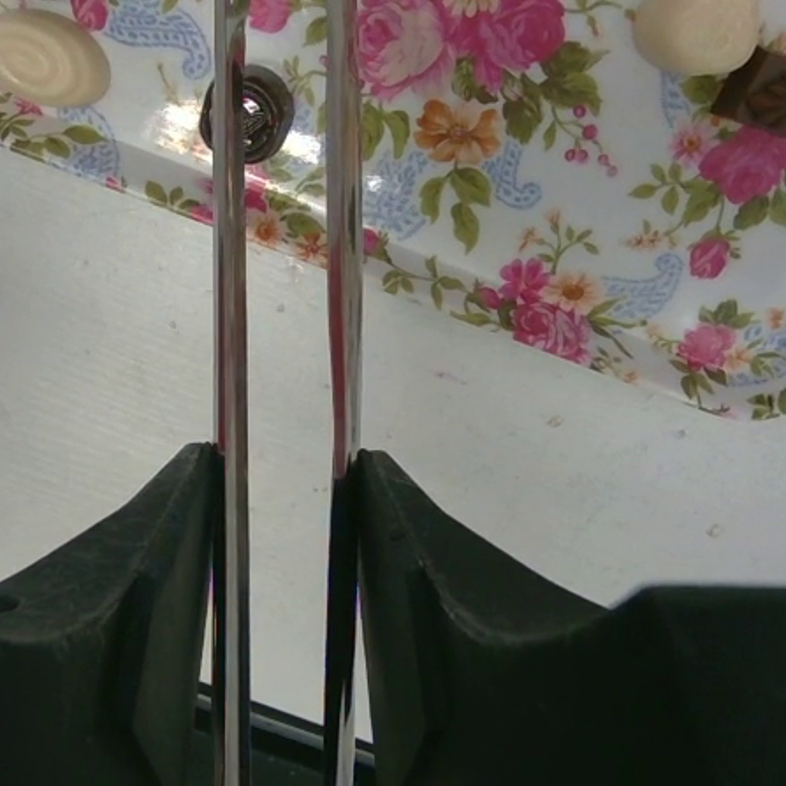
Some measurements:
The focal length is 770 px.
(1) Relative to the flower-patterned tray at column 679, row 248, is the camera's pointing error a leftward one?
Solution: Yes
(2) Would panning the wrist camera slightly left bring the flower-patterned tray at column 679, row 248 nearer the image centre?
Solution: No
